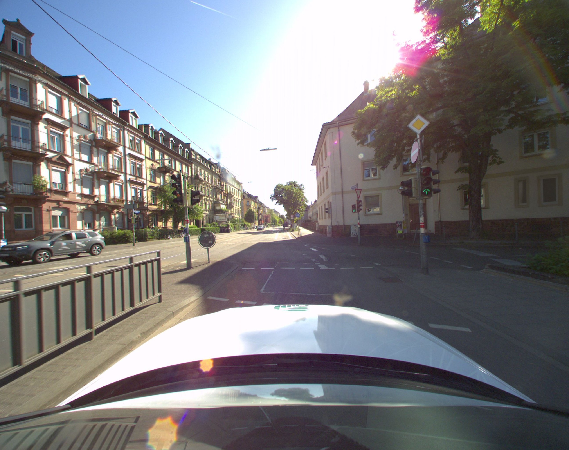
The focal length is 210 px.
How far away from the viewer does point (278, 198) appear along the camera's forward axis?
57161 millimetres

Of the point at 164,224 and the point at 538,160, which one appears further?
the point at 164,224

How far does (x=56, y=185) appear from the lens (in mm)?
20409

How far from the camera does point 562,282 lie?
4.32 metres

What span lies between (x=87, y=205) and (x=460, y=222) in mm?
35357

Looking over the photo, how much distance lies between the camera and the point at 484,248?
1012 centimetres

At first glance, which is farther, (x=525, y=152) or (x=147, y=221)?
(x=147, y=221)

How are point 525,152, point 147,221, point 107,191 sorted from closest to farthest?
point 525,152 → point 107,191 → point 147,221

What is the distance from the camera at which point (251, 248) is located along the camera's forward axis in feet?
46.0

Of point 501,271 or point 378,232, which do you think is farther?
point 378,232

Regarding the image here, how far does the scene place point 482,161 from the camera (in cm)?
1202

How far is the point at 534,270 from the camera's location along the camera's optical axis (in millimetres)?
4916

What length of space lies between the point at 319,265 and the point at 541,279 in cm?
550

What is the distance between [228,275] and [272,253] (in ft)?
15.1

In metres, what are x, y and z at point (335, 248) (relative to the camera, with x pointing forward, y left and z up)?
(13.10, -2.87, -1.48)

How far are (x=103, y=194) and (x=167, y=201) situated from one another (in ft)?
26.1

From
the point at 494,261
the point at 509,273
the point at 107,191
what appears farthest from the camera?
the point at 107,191

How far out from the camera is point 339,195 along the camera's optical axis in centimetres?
1950

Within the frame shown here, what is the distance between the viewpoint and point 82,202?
892 inches

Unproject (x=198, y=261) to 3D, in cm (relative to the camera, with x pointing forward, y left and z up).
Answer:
(931, 391, -161)

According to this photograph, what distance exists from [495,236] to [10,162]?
35592 millimetres

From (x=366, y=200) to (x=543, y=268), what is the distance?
14.2 meters

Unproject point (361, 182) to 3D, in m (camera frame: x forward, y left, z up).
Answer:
(18.75, -6.40, 3.63)
